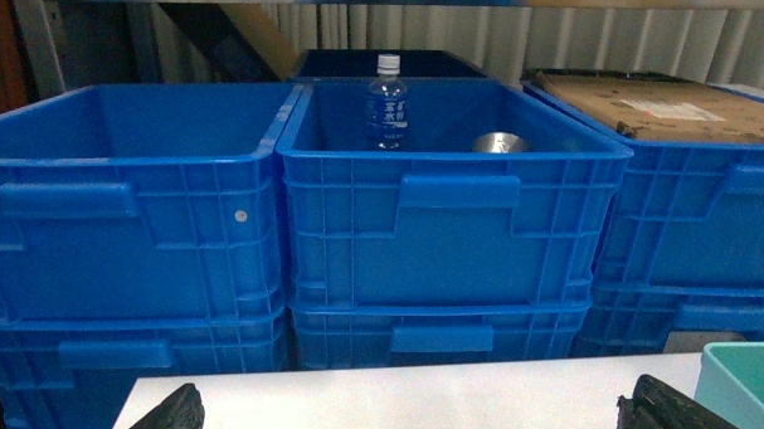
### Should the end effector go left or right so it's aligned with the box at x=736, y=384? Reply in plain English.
Right, as far as I can tell.

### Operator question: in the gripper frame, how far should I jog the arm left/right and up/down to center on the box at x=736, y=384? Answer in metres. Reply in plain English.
Shift 0.235 m right and 0.153 m down.

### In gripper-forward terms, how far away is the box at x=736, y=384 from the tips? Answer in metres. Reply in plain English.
That'd be 0.180 m.

